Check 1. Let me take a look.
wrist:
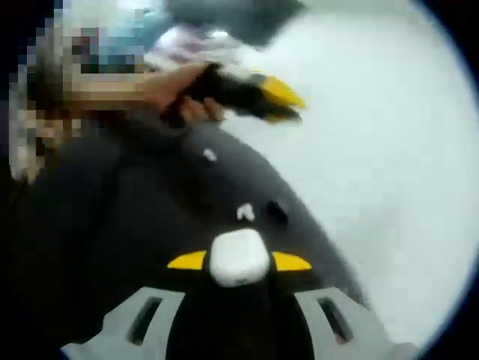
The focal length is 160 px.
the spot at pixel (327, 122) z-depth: 26 in.
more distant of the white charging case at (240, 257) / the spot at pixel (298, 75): The spot at pixel (298, 75).
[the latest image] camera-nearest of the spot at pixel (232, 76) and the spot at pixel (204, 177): The spot at pixel (232, 76).
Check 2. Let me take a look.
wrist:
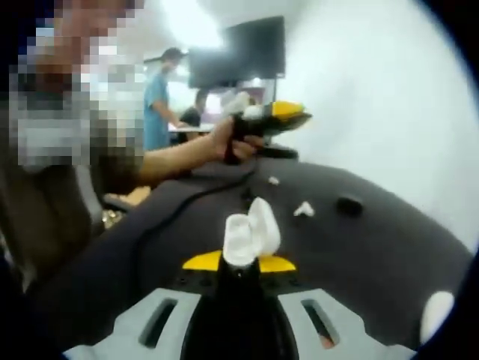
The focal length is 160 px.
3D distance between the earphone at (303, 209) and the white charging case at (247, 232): 5 in.
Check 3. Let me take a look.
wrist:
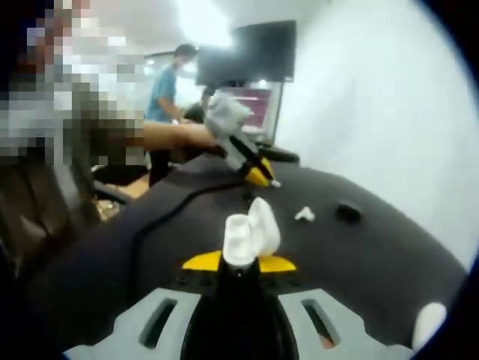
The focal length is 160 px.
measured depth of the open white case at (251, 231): 5 in.
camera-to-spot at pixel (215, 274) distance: 3 in.
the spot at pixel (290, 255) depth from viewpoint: 5 in.
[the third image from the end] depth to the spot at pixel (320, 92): 29 in.
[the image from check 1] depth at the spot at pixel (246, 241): 4 in.
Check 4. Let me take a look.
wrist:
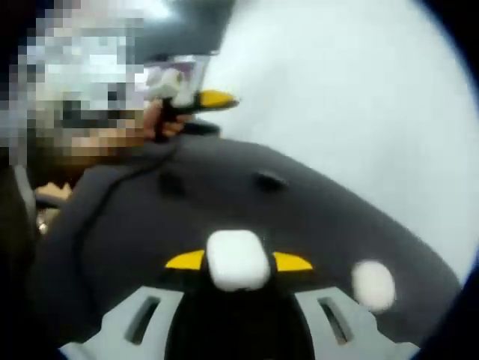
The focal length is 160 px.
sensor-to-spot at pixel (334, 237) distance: 7 in.
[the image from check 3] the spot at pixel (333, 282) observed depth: 4 in.
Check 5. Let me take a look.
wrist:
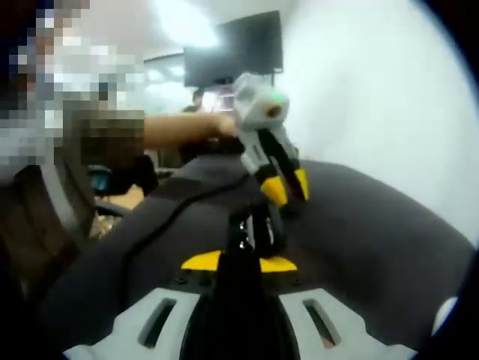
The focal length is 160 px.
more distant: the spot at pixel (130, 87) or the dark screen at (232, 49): The spot at pixel (130, 87).
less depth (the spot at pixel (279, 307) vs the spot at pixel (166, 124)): The spot at pixel (279, 307).
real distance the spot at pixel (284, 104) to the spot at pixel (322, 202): 7 in.
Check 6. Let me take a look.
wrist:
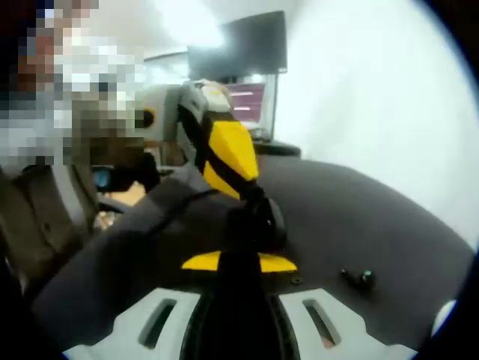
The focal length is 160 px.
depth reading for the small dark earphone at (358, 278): 4 in.
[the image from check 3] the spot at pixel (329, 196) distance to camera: 14 in.
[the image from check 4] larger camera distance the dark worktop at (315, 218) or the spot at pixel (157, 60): The spot at pixel (157, 60).
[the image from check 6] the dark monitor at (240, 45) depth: 24 in.
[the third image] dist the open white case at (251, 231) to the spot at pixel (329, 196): 12 in.
